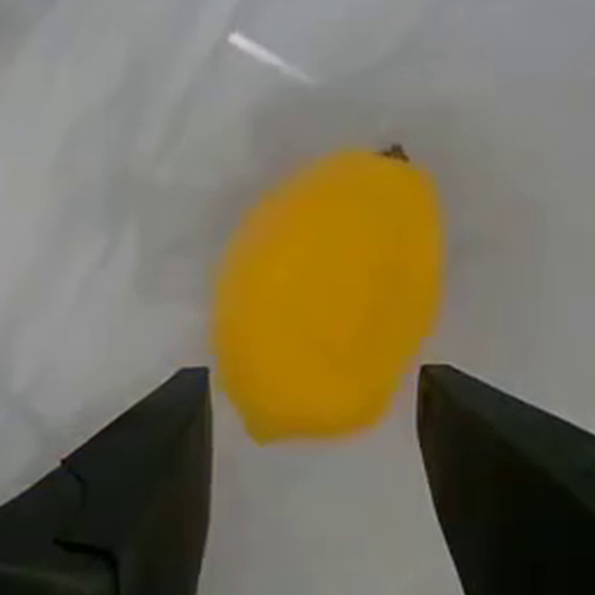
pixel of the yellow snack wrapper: can't see any yellow snack wrapper
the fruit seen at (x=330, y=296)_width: 2.0 in
